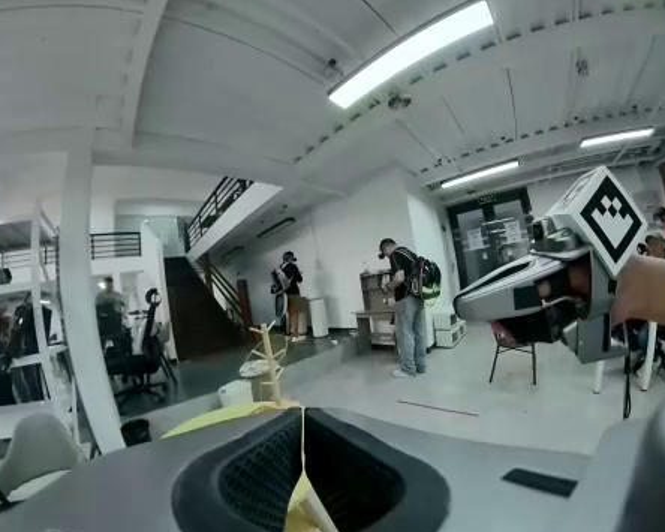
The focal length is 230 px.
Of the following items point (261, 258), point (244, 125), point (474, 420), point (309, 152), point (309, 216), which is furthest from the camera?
point (261, 258)

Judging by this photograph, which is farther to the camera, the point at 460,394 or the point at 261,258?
the point at 261,258

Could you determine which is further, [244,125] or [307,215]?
[307,215]

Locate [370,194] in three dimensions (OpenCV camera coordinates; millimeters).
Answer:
(614, -1145, 3601)

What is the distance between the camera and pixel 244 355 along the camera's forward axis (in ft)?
9.833

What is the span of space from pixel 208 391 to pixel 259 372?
0.586m

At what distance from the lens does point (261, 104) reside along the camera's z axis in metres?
1.793

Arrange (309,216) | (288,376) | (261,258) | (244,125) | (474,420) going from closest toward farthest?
(474,420) < (244,125) < (288,376) < (309,216) < (261,258)

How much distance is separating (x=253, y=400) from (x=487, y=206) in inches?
225.11

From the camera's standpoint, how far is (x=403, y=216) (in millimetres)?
3288

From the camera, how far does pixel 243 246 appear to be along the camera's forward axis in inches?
224.01

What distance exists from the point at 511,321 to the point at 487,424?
184.1 cm

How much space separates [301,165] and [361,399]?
281.2 cm

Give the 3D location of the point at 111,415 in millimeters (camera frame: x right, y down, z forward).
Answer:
(-1638, 1088, 982)

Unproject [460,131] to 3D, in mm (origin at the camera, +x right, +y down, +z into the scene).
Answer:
(1665, -1754, 2624)

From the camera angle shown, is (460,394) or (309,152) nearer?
(460,394)

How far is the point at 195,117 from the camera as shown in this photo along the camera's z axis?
5.512ft

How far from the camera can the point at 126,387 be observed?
57.58 inches

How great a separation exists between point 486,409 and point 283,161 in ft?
11.132

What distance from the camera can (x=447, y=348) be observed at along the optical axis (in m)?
3.101

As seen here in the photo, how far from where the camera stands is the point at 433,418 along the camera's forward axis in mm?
1534

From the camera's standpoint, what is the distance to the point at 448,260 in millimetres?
4676

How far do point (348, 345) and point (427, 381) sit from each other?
1.379 m
